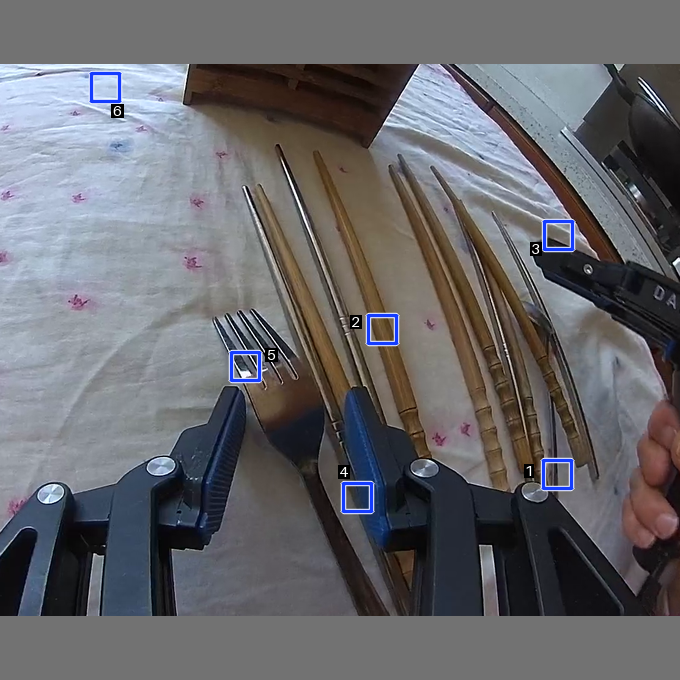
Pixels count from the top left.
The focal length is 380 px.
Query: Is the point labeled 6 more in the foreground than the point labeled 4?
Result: no
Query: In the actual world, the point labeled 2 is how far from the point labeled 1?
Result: 13.4 cm
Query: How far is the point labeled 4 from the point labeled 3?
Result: 34.3 cm
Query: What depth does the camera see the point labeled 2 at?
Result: 16.9 cm
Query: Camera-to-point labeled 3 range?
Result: 33.7 cm
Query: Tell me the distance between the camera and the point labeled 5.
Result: 13.0 cm
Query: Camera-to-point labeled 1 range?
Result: 17.9 cm
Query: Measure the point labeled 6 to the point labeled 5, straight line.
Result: 21.5 cm
